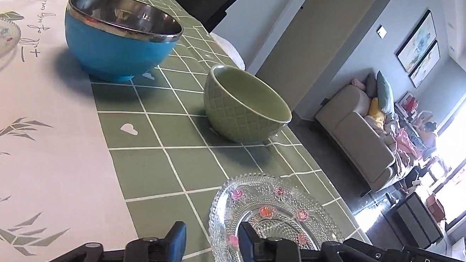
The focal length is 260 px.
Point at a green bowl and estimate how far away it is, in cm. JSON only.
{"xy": [245, 111], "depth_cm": 22.6}
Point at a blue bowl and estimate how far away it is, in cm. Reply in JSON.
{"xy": [118, 37], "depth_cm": 19.0}
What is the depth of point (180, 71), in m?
0.338
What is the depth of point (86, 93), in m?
0.218
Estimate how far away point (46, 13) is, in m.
0.291
